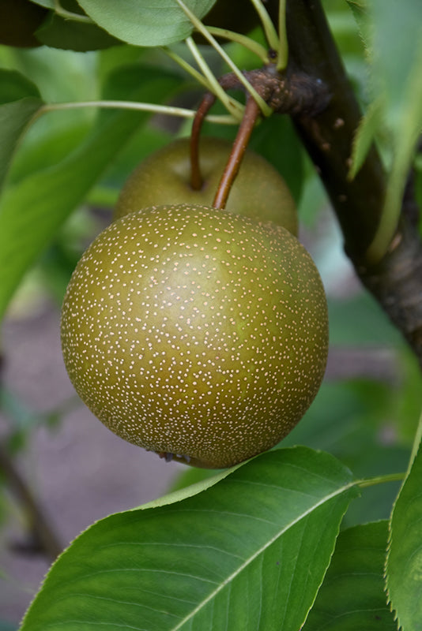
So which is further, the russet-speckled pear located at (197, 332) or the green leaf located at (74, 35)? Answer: the green leaf
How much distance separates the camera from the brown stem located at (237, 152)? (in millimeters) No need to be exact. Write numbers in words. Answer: three hundred thirty-nine millimetres
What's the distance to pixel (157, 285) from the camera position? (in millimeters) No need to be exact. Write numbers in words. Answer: three hundred seventeen millimetres
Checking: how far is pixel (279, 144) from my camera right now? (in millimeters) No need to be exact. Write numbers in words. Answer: four hundred fifty-two millimetres
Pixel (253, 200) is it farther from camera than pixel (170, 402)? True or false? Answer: true
